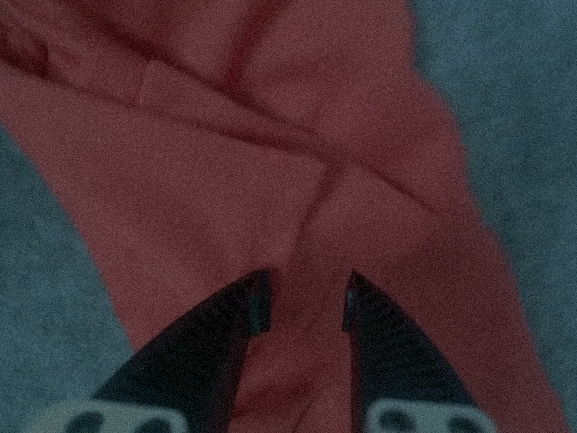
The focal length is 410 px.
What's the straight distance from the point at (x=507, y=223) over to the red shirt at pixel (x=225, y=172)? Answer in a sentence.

The 3D distance between the point at (x=507, y=223) and the red shirt at pixel (x=225, y=172) comes to 10.5 centimetres.

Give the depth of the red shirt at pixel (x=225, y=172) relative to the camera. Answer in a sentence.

Measured from the camera, the red shirt at pixel (x=225, y=172) is 12.8 centimetres away.

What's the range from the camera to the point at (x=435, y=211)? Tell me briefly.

The point at (x=435, y=211) is at a depth of 13.4 centimetres.

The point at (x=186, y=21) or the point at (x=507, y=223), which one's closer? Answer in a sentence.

Of the point at (x=507, y=223) and the point at (x=186, y=21), the lower depth value goes to the point at (x=186, y=21).

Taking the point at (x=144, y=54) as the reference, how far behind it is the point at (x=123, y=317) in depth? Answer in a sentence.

From the camera, the point at (x=123, y=317) is more distant than the point at (x=144, y=54) by 3.2 centimetres.

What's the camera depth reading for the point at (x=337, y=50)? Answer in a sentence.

The point at (x=337, y=50) has a depth from the camera of 12.2 centimetres.

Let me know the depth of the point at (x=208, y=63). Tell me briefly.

The point at (x=208, y=63) is at a depth of 11.9 centimetres.

